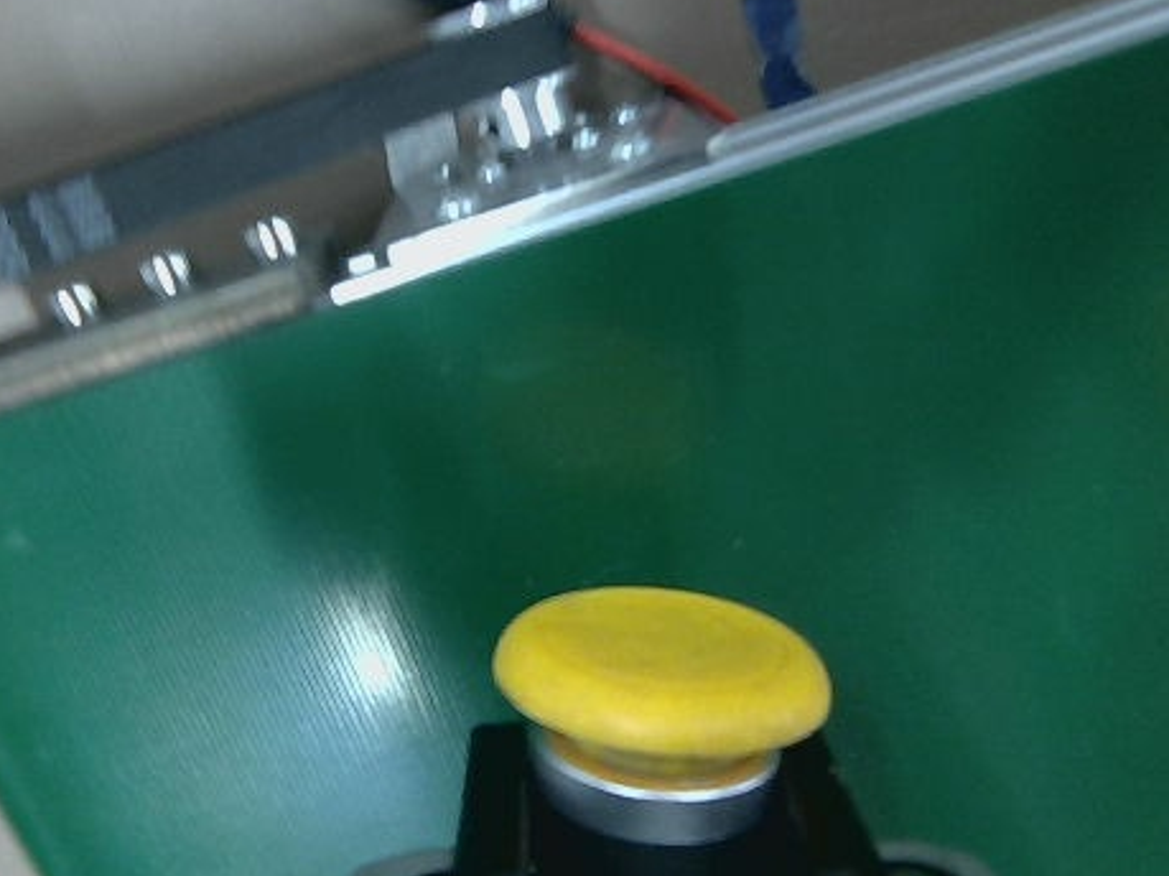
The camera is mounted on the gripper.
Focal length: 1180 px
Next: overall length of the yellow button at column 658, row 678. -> Taking its longest dimension, the yellow button at column 658, row 678 measures about 4 cm.
